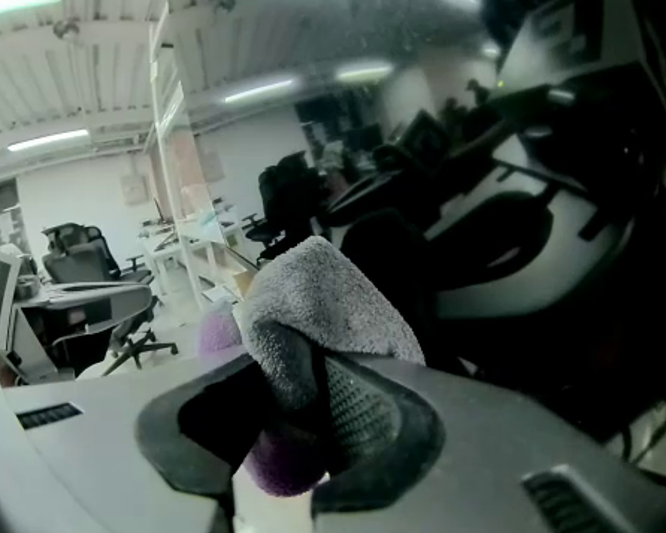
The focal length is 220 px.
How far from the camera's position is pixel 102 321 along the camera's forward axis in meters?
0.133

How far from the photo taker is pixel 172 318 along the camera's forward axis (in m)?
2.134

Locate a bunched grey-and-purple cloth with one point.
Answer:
[318,294]

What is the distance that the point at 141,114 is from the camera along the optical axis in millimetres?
2458

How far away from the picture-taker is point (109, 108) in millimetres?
1950

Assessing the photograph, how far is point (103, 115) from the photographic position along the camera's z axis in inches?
78.40

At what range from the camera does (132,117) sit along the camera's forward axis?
2.368m

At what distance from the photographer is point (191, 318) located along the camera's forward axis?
7.078 feet

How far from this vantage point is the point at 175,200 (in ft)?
2.605
